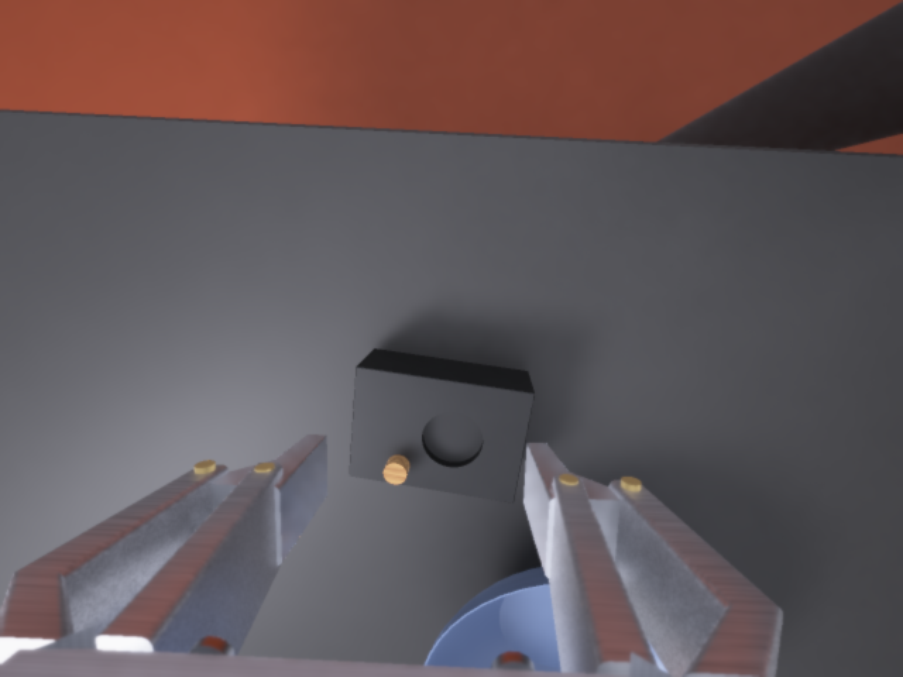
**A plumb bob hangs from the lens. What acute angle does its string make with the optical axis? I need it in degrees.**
15 degrees

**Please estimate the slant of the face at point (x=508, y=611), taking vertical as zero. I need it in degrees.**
89 degrees

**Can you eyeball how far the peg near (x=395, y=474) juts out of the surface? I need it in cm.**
1 cm

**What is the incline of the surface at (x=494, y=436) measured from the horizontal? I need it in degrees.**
0 degrees

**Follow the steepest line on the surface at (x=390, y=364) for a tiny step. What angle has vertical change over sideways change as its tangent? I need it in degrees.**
89 degrees

